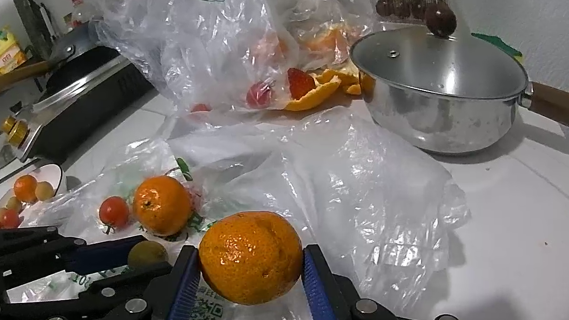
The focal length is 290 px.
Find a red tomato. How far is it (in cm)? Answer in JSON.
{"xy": [114, 209], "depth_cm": 22.4}
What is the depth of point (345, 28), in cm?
30.1
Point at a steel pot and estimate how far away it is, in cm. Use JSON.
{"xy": [450, 96], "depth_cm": 14.4}
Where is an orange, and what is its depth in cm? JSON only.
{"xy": [250, 253], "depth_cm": 10.4}
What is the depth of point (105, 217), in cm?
22.2
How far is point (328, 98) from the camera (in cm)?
29.4
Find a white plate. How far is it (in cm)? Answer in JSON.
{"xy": [52, 173], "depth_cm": 31.0}
